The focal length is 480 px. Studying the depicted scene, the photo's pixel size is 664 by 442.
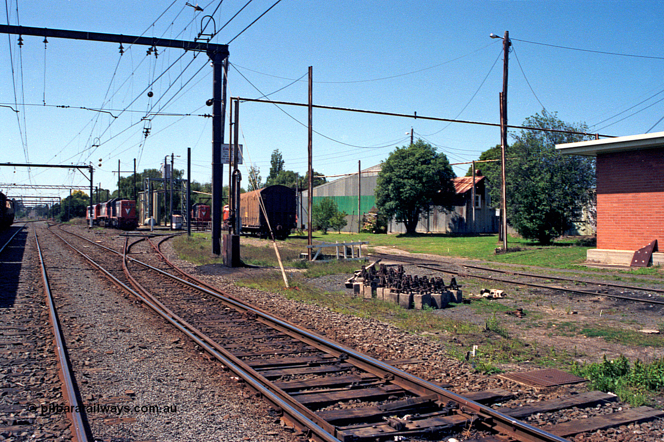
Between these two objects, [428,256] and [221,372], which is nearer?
[221,372]

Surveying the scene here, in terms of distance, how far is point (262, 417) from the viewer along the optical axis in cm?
483

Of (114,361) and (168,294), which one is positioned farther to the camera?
(168,294)

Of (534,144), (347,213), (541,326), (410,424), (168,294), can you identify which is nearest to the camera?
(410,424)

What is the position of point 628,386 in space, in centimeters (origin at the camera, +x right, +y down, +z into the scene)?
(361, 201, 584)

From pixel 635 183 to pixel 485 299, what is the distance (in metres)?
10.5

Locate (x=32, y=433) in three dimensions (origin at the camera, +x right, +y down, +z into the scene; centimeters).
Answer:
(-274, 195, 440)

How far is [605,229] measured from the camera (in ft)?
65.1

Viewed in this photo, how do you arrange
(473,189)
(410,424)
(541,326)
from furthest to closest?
1. (473,189)
2. (541,326)
3. (410,424)

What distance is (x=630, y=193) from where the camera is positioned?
18875mm

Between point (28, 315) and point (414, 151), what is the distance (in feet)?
125

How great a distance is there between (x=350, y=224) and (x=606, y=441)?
2036 inches

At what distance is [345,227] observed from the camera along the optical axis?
188 feet

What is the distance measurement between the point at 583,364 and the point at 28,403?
6900 millimetres

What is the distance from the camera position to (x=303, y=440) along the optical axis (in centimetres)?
429

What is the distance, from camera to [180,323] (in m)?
8.95

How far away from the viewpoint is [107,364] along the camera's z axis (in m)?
6.59

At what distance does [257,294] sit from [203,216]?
4681 centimetres

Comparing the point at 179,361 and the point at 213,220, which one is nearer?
the point at 179,361

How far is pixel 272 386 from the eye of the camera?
5.44 meters

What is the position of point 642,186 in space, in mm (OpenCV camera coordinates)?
(11942, -1335, 18438)

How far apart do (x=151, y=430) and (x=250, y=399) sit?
113 cm

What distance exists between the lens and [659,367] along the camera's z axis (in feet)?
20.7
